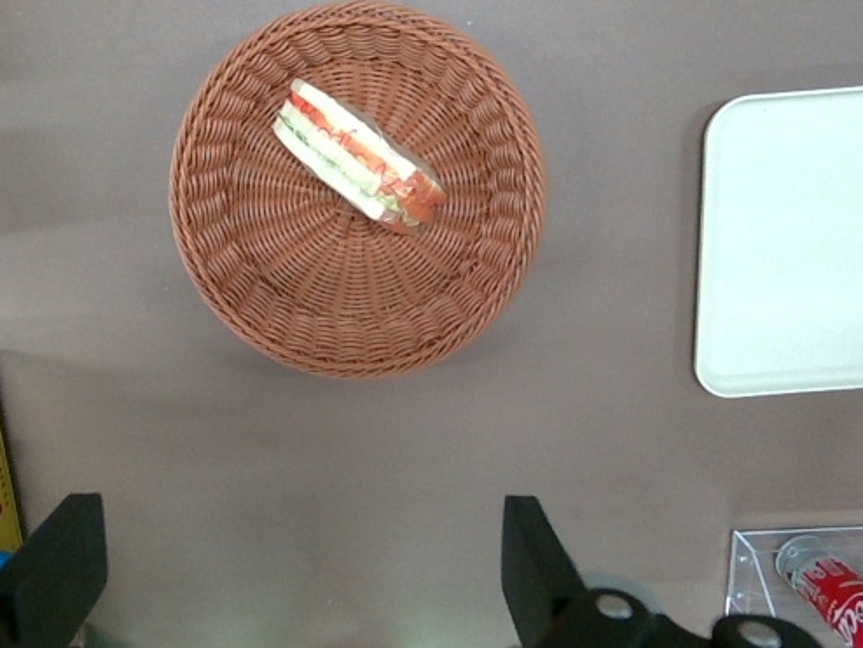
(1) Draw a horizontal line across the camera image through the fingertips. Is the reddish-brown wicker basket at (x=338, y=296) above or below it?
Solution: Above.
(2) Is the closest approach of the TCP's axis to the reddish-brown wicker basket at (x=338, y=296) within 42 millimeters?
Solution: Yes.
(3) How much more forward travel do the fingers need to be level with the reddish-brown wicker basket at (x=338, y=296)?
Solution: 429 millimeters.
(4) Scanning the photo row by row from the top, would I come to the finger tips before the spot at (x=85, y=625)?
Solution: Yes.
